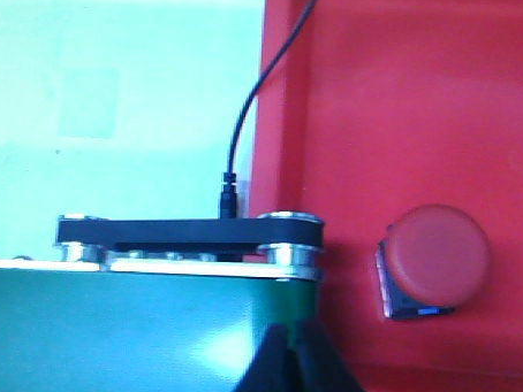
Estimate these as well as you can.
The red button is approximately 1.4 in in width.
The red tray appears at a camera distance of 11.8 in.
The camera is separated from the red button by 8.1 in.
